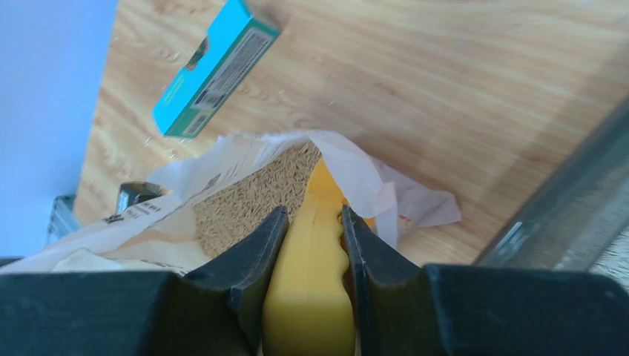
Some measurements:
Who's closer to the camera, the point at column 238, row 104 or the point at column 116, row 197?
Answer:
point at column 238, row 104
Along the viewing direction, how far away is the point at column 498, row 30? Report lengths in centimetres. A rough figure will do. Number only.
Answer:
25
Is it the point at column 280, row 213 or the point at column 415, row 35 that's farther from the camera?
Answer:
point at column 415, row 35
